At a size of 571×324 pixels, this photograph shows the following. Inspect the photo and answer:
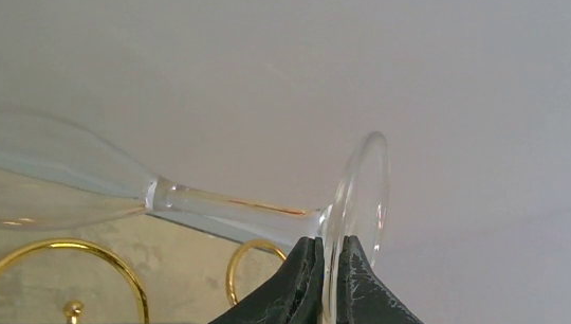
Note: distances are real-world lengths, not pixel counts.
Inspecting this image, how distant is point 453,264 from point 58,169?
28.91 inches

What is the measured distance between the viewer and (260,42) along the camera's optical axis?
1.199 ft

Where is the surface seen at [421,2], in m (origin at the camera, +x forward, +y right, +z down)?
(0.321, 0.099, -0.116)

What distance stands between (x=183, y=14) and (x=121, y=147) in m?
0.228

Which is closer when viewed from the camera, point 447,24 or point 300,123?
point 447,24

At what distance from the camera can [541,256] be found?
81.5 cm

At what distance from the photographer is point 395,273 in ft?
3.212

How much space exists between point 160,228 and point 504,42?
47.9 centimetres

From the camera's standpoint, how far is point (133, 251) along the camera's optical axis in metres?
0.588

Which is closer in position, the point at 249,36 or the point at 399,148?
the point at 249,36

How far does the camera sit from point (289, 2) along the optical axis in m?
0.326

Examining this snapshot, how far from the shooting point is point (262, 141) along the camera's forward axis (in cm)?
51.1

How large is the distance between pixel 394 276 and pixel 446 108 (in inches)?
24.21

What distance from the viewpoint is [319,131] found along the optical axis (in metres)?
0.493

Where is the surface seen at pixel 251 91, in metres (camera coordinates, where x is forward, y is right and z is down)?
(0.426, -0.029, -0.064)

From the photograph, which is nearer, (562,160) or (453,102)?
(453,102)

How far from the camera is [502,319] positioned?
0.818 metres

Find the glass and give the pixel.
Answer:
(219, 200)
